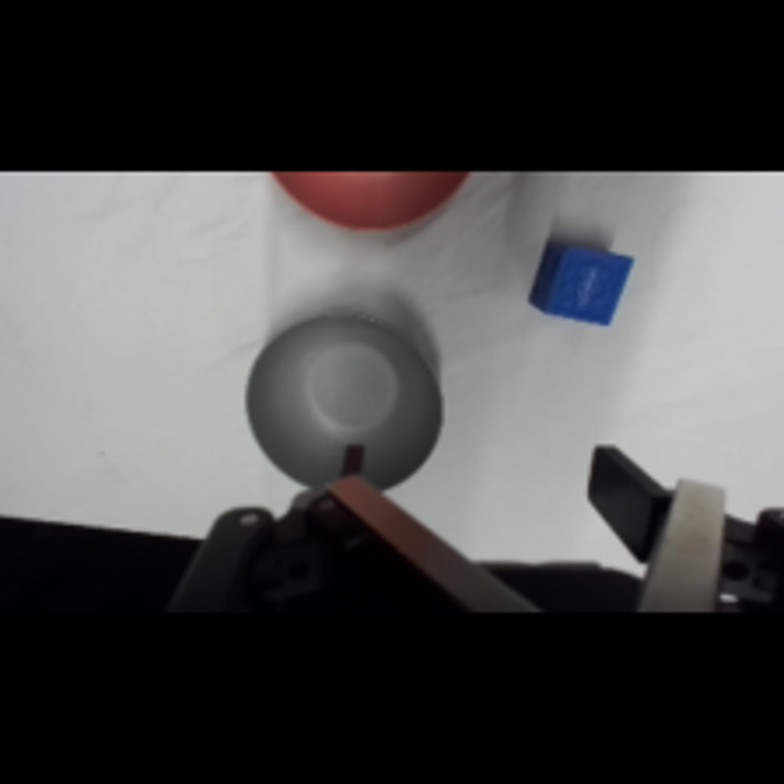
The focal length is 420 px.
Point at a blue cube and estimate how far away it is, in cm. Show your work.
Position in the image: (582, 285)
Endpoints: (575, 315), (588, 250)
Span in the image = √((588 - 575)² + (315 - 250)²) = 66 px
Actual span ≈ 5.0 cm
Depth = focal length × actual span / span in the image = 420 × 5.0 / 66 = 31.8 cm
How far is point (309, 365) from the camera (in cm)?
41.1
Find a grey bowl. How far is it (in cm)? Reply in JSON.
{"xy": [330, 386], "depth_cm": 42.0}
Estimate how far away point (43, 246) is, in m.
0.39
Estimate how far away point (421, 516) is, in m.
0.47
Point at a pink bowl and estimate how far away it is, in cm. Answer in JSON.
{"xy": [348, 201], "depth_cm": 35.1}
